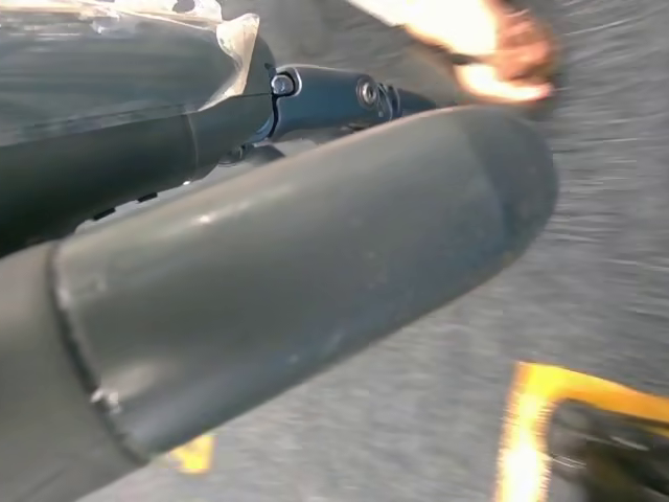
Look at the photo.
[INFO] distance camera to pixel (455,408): 69.3 cm
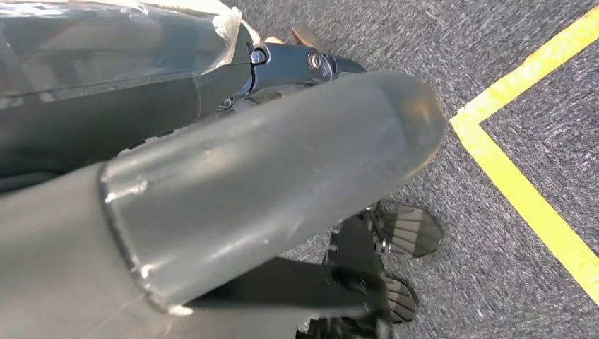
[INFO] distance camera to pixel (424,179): 69.1 cm
